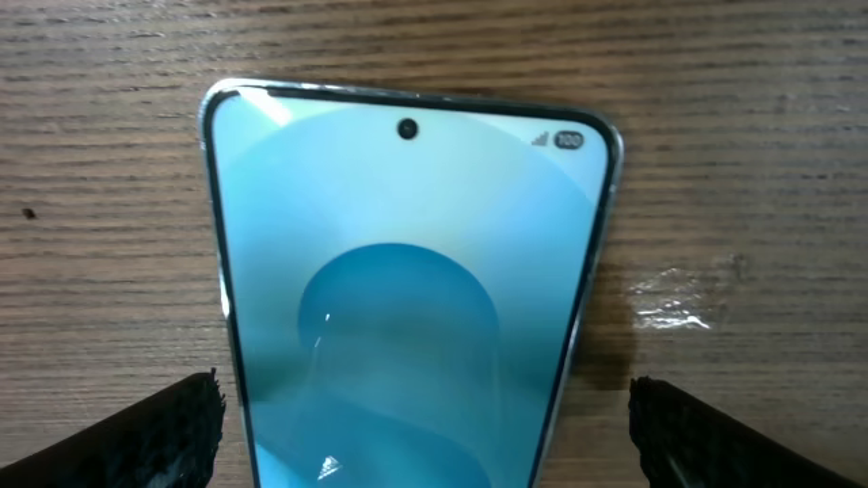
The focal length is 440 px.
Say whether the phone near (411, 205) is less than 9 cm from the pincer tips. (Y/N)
Y

